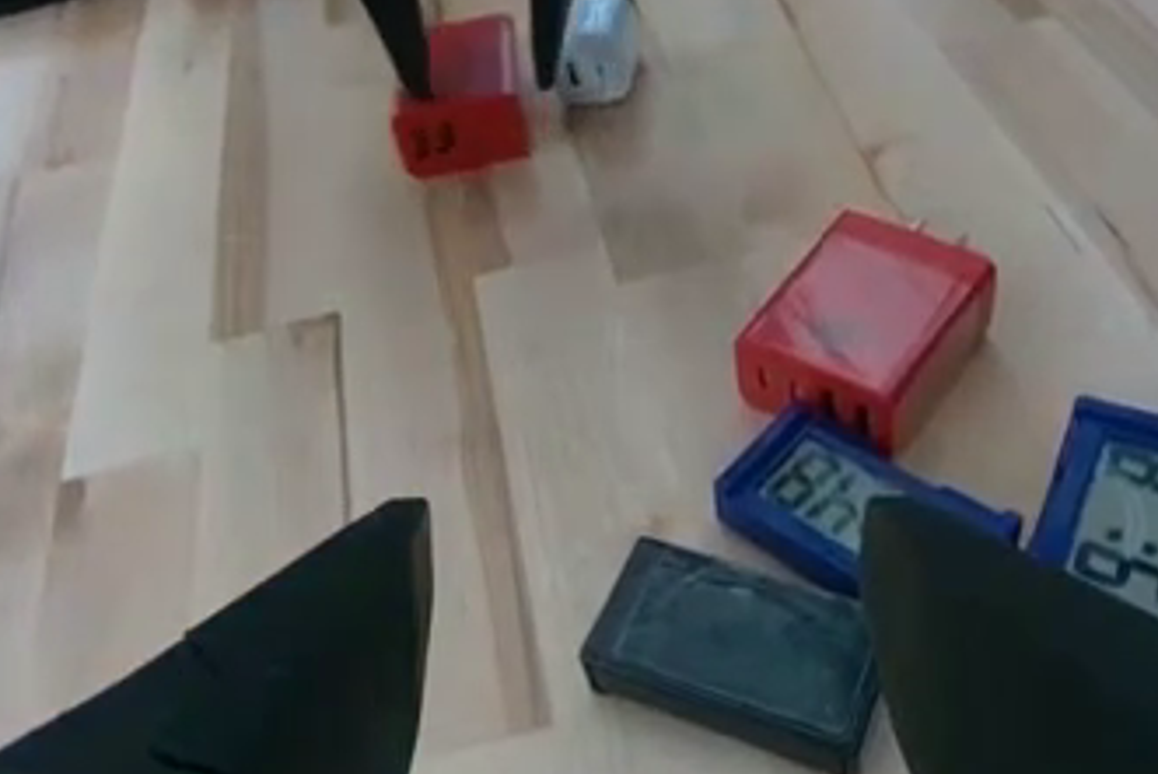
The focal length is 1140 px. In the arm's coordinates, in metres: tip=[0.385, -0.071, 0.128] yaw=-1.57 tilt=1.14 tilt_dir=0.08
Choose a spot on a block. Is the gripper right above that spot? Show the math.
Block: pixel (467, 113)
Where the gripper would land: below the image
Error right in the image ~ -0.063 m
Error up in the image ~ 0.269 m
Image right, in the arm's axes = (cos(yaw), sin(yaw)) = (cos(-1.57), sin(-1.57)) = (0.001, -1.000)
Image up, in the arm's axes = (-sin(yaw), cos(yaw)) = (1.000, 0.001)
Move = error right * image right + error up * image up = -0.063 * (0.001, -1.000) + 0.269 * (1.000, 0.001) = (0.269, 0.063) m
Target = tip + move = (0.385, -0.071) + (0.269, 0.063) = (0.654, -0.008) m
Distance to move = sqrt(0.269**2 + 0.063**2) = 0.276 m
Lined up (within 0.02 m)? 0.276 >= 0.02, so no
